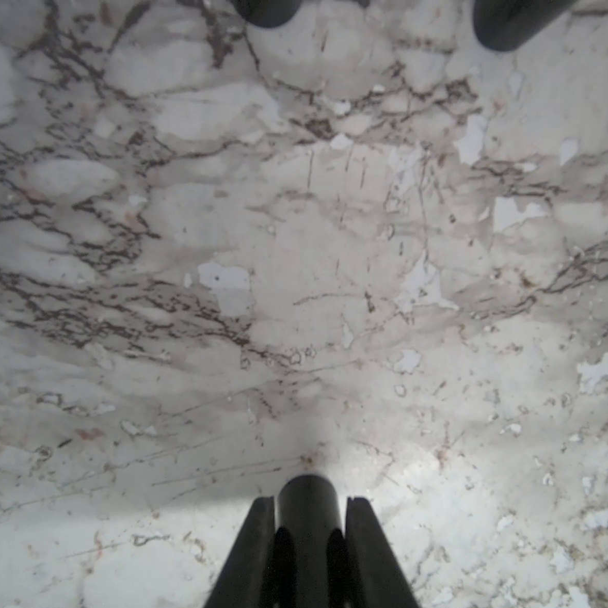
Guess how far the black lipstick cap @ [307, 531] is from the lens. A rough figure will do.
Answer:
3 inches
